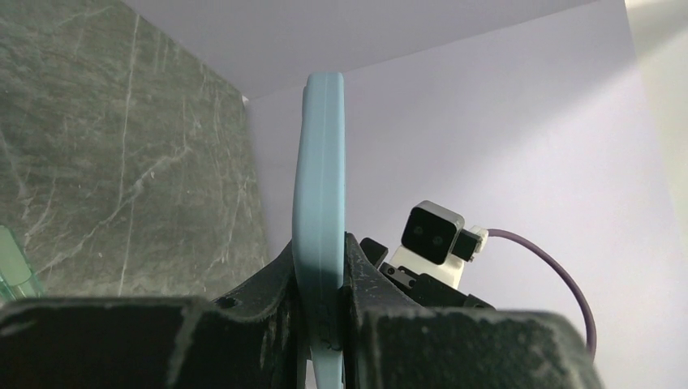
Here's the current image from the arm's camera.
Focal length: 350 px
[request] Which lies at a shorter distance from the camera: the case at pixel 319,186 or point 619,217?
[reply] the case at pixel 319,186
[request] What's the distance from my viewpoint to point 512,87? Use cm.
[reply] I'd say 77.1 cm.
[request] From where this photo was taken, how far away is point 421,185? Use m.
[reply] Looks like 0.795 m.
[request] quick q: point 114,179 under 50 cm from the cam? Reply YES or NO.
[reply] YES.
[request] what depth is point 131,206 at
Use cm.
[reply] It's 42.9 cm away.
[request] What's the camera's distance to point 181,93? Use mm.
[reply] Somewhere near 591 mm.
